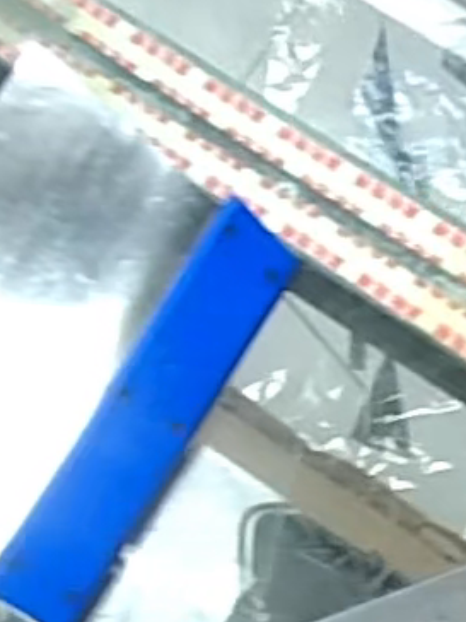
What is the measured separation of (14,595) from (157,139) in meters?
0.156

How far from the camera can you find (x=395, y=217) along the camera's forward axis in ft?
1.177

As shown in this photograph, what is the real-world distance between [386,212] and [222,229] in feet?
0.187

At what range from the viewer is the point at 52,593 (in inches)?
12.08

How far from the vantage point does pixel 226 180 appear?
36.6cm

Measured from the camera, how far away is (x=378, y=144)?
1338 millimetres

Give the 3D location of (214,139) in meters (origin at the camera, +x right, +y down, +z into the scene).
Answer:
(-0.006, -0.055, 0.372)

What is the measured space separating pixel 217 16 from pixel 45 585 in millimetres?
1128

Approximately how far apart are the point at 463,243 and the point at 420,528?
64.4cm

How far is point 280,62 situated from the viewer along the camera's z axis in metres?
1.368

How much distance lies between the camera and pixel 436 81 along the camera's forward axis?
1.336 metres

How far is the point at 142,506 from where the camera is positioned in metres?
0.321

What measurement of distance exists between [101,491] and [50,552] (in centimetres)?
2.4

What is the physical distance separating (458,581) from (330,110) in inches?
42.72

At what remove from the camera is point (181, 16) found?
1.362 metres

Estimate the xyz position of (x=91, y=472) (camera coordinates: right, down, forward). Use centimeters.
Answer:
(-4.2, 4.8, 32.0)

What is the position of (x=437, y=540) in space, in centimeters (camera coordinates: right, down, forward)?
(18.4, 20.5, 95.4)

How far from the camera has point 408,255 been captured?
0.356m
